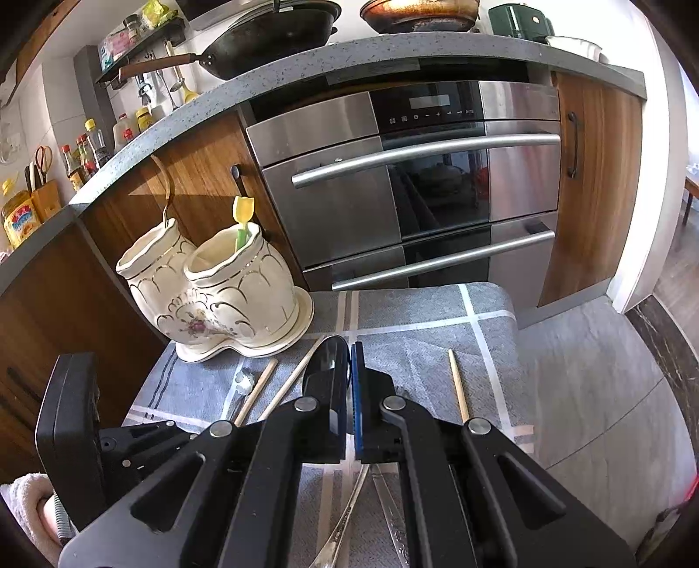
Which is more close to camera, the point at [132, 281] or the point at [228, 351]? The point at [132, 281]
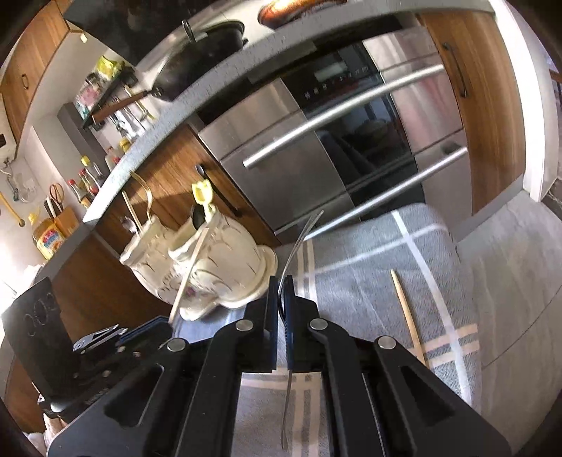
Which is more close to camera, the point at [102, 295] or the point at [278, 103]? The point at [278, 103]
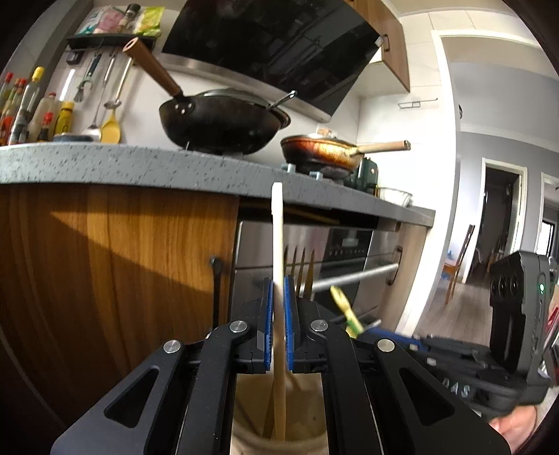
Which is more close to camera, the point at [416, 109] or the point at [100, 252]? The point at [100, 252]
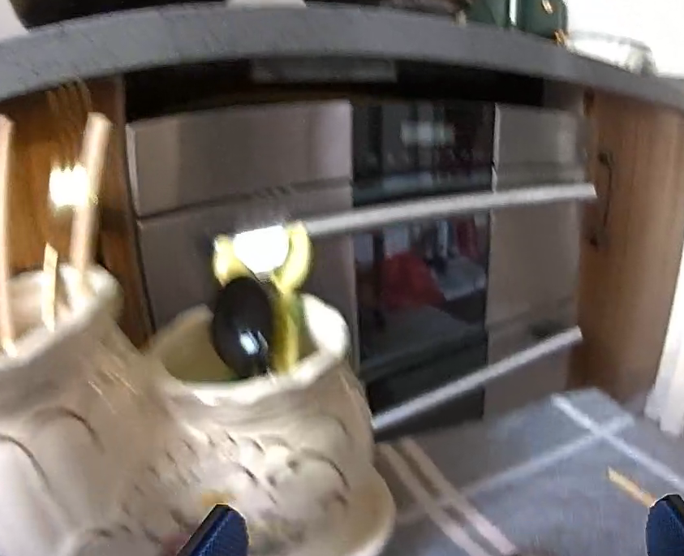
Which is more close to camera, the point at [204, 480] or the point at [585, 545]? The point at [204, 480]
